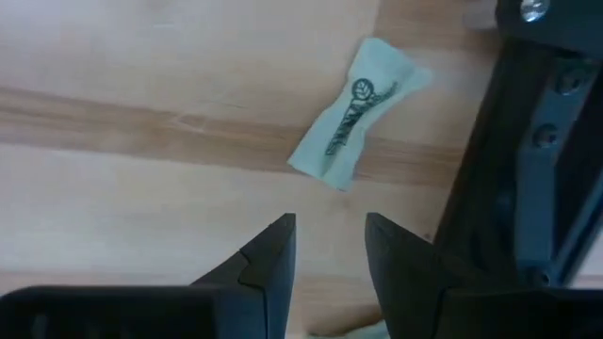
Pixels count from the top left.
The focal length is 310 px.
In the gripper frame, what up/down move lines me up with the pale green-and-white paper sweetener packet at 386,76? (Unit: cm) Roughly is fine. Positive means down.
-5
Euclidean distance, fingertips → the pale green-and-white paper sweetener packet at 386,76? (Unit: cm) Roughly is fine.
6
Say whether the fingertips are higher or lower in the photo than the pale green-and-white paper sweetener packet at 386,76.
lower
